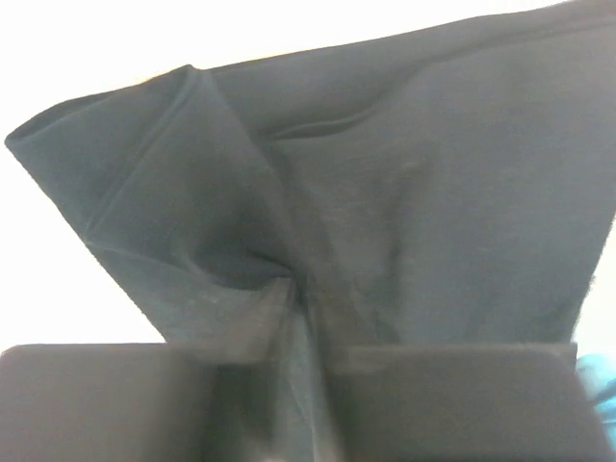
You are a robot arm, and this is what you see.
- Camera view: the black cloth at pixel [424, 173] left or right of the gripper?
a. right b. left
- a
- Compute the distance along the gripper's forward axis from the finger tips to the black cloth.
- 31 millimetres
